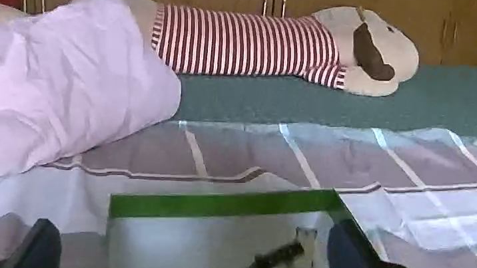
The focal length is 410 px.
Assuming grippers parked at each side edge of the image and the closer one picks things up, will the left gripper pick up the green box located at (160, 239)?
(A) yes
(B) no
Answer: A
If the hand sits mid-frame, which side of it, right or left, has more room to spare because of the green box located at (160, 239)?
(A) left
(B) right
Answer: B
